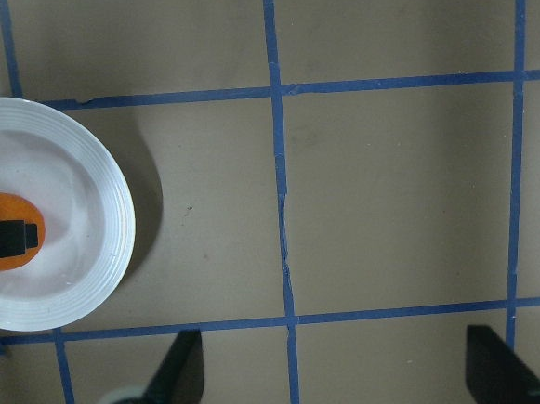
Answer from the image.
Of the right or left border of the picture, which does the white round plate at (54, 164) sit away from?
right
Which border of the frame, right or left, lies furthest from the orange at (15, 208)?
right
